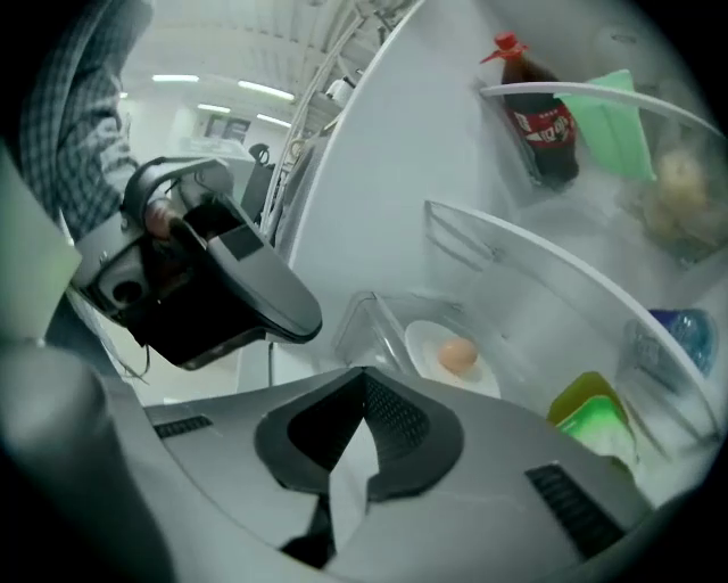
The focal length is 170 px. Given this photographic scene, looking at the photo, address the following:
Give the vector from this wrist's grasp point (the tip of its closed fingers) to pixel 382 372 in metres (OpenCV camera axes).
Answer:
(0.018, -0.002, -0.010)

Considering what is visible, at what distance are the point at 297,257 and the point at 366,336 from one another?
14.7cm

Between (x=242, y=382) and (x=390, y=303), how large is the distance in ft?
0.973

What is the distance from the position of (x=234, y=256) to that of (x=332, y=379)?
0.084 m

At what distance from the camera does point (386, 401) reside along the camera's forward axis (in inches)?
3.19

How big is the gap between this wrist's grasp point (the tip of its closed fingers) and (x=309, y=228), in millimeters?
164

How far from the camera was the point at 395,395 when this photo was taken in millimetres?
74

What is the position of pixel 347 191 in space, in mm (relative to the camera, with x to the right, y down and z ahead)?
(-20, -113, 187)

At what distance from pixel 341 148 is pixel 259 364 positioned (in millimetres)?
362

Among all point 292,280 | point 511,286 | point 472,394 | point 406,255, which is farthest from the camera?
point 511,286

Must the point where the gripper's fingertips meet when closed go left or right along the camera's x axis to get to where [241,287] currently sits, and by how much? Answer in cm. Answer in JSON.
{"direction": "left", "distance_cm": 5.5}

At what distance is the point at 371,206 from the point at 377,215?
0.051ft

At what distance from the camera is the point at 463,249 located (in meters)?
0.314

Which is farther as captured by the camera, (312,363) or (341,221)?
(312,363)

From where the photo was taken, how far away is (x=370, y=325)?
245 millimetres

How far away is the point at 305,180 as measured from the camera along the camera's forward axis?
55.6cm

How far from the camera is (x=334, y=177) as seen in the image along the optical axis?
6.76 inches

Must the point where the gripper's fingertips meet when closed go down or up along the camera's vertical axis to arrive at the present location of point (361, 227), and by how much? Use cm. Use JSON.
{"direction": "up", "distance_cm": 13.3}

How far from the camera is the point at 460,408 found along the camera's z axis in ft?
0.190

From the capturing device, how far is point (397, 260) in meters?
0.275

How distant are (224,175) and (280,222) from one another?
684mm

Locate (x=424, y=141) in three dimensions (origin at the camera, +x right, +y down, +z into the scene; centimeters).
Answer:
(7.7, -18.7, 17.5)

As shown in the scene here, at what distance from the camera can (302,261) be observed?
21.6cm

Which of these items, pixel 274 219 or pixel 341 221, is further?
pixel 274 219

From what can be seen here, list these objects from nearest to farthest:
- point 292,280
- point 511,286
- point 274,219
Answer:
point 292,280 → point 511,286 → point 274,219

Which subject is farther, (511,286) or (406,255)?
(511,286)

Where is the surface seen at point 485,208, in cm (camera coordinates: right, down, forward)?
(23.1, -15.1, 27.4)
